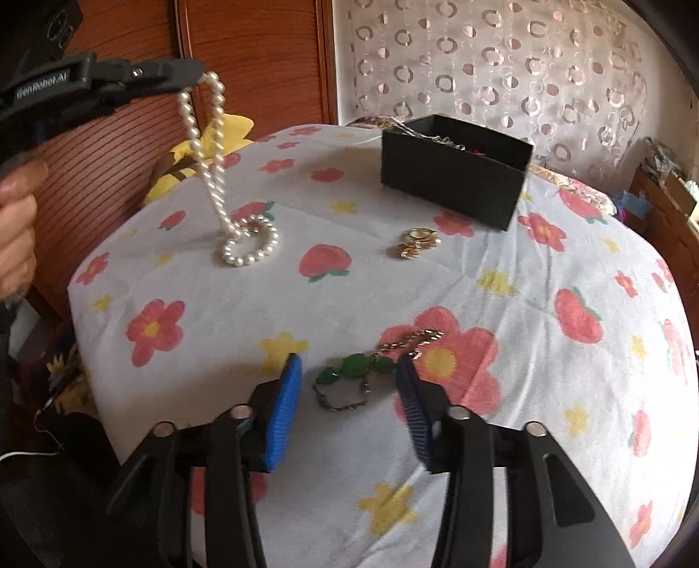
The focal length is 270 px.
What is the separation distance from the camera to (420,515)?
0.082 meters

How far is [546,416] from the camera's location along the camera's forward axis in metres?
0.102

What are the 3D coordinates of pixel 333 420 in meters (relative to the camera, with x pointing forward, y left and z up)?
(0.113, 0.007, -0.057)

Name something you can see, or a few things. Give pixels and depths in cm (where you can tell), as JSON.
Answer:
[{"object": "pearl necklace", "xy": [219, 175]}, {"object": "green-stone bracelet", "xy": [354, 376]}, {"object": "flowered bed cover", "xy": [546, 271], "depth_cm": 16.7}]

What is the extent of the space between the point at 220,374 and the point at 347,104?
2445 millimetres

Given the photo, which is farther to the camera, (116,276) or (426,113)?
(426,113)

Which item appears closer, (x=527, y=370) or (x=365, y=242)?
(x=527, y=370)

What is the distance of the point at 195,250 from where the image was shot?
19.9 centimetres

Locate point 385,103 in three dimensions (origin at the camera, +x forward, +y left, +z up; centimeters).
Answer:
(175.1, -30.4, 153.7)

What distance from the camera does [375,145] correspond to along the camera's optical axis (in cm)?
32.7

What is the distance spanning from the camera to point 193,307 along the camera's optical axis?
159 millimetres

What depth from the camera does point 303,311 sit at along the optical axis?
0.154m

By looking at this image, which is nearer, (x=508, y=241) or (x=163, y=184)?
(x=508, y=241)

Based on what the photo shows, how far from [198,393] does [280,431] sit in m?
0.076

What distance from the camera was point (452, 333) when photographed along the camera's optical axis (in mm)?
140

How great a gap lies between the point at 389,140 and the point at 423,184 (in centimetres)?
5.0

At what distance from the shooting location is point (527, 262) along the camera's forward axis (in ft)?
0.567

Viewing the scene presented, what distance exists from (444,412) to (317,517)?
71 millimetres
